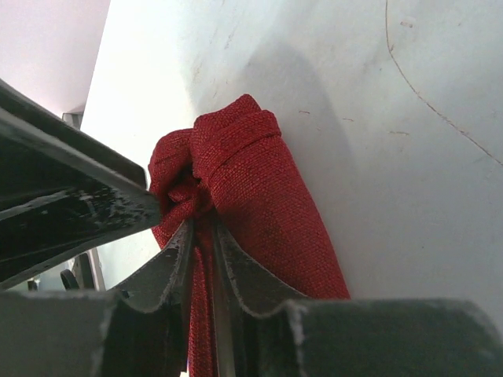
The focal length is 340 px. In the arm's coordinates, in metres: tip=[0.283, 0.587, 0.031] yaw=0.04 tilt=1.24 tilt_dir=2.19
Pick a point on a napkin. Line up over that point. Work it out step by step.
Napkin: pixel (251, 181)
Going straight down, the gripper lands at: (202, 227)
Gap right in the image ≈ 0.045 m
Gap up in the image ≈ 0.018 m
Image right, in the arm's axes = (cos(yaw), sin(yaw)) = (cos(0.04), sin(0.04)) = (0.999, 0.040)
Image up, in the arm's axes = (-sin(yaw), cos(yaw)) = (-0.040, 0.999)
Move = gap right × image right + gap up × image up = 0.045 × (0.999, 0.040) + 0.018 × (-0.040, 0.999) = (0.044, 0.020) m
New position = tip + move = (0.283, 0.587) + (0.044, 0.020) = (0.327, 0.607) m
Distance to move = √(0.044² + 0.020²) = 0.048 m
Lined up before moving (within 0.02 m)? 0.048 ≥ 0.02, so no
